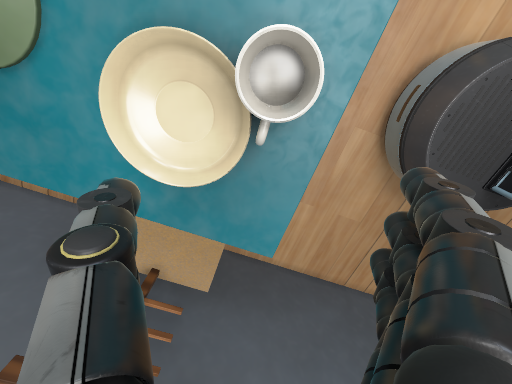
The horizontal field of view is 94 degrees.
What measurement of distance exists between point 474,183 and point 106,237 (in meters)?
1.143

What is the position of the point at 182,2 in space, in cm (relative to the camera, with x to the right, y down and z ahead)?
(-9.1, -23.4, 29.7)

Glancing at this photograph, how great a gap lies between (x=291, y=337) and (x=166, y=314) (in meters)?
0.562

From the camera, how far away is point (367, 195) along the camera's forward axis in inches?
48.70

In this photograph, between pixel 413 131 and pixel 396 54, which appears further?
pixel 396 54

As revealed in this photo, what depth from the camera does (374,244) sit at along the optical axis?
1.368 m

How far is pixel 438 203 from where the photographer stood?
100 mm

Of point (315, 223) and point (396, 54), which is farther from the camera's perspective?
point (315, 223)

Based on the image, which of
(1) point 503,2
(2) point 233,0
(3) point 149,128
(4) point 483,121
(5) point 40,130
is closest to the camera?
(2) point 233,0

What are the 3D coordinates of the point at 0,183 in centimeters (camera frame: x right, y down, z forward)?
(-138.6, -4.6, 130.4)

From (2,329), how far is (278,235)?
3.257 feet

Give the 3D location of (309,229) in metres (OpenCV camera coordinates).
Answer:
(0.300, 0.210, 1.349)

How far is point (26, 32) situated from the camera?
313mm

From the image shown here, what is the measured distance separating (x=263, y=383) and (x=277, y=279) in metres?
0.535

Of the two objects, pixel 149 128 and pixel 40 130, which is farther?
pixel 40 130

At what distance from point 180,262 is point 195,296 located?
0.334m

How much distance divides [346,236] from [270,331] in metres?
0.644

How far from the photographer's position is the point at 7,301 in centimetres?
84.8

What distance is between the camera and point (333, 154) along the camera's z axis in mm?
1153

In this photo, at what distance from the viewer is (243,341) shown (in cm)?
100.4

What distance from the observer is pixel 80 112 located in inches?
14.33

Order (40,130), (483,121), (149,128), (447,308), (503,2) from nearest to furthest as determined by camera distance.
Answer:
(447,308) → (149,128) → (40,130) → (483,121) → (503,2)

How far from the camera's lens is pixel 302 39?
0.748 feet
